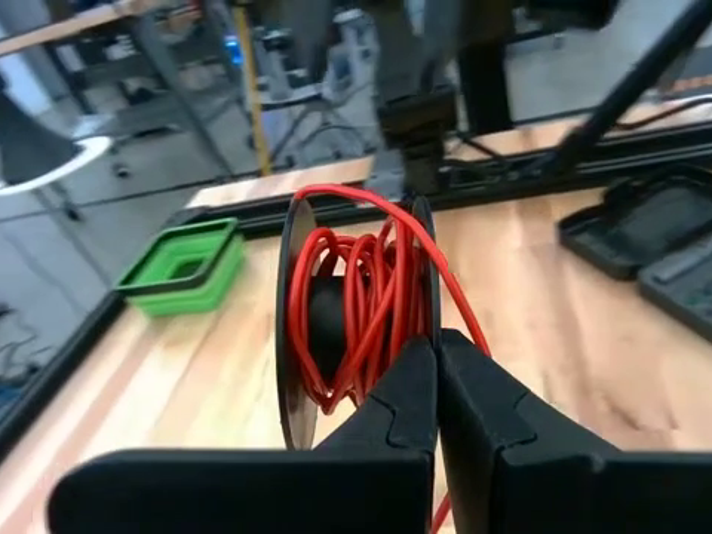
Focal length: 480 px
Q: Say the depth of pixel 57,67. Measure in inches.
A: 124.4in
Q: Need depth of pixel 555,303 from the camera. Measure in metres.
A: 0.389m
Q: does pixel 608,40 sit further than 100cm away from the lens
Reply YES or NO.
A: YES
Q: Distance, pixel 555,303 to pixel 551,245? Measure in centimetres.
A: 8.3cm
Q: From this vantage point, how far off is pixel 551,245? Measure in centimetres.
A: 45.0cm
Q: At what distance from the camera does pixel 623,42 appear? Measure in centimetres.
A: 285.5cm
